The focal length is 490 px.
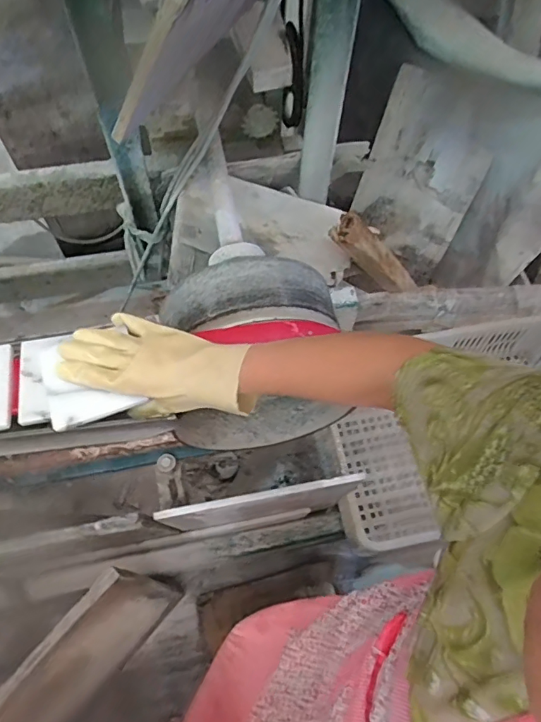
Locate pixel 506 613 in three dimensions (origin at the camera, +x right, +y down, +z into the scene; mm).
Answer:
(120, 128, 249)

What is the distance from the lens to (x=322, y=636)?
62.0 cm

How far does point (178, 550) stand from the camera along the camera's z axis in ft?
3.313

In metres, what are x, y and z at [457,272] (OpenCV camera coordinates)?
(0.552, -0.263, 1.449)

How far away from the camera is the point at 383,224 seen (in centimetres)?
149.2

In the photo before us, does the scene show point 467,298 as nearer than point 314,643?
No

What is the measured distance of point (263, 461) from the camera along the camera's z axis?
1302 mm

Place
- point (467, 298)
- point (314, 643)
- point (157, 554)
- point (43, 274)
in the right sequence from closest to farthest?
point (314, 643) < point (157, 554) < point (467, 298) < point (43, 274)

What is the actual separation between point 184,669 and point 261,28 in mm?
1243

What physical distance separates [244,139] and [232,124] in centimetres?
4.2

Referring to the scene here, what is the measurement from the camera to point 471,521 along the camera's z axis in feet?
0.935

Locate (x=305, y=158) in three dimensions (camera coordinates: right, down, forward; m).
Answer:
(0.070, -0.405, 0.981)

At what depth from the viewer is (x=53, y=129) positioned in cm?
118.4

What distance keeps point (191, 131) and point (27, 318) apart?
772 millimetres

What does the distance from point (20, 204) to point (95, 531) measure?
0.804 meters

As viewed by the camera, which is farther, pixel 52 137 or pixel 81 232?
pixel 81 232

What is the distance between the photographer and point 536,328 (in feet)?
3.920

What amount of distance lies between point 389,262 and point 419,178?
1.432 ft

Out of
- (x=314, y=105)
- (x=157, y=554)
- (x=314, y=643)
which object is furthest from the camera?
(x=157, y=554)

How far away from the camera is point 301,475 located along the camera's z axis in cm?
134.3

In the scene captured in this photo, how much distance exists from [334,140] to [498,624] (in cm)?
83.0

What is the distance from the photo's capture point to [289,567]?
120.4 cm

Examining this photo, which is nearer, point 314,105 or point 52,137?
point 314,105
